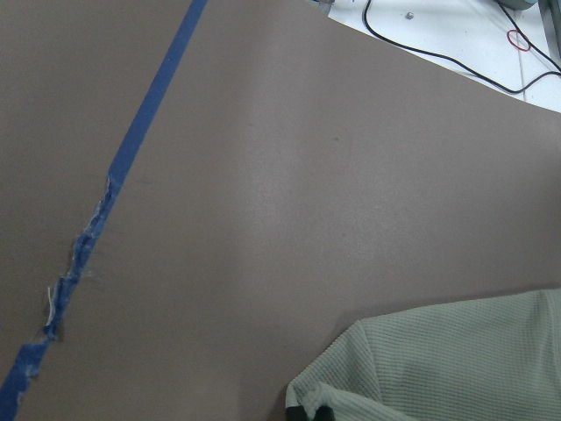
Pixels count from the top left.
What's nearer the camera in this picture, the spot at pixel 371,205 or the spot at pixel 519,153?
spot at pixel 371,205
